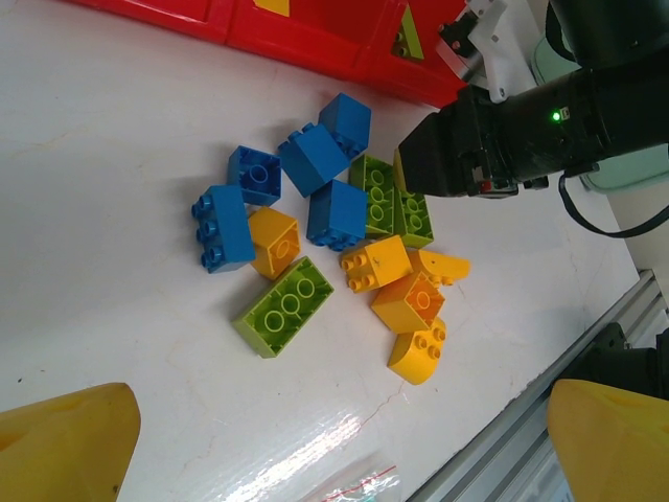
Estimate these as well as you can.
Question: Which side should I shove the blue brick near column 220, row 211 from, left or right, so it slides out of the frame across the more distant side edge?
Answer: Left

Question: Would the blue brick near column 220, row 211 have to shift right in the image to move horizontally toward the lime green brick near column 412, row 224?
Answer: Yes

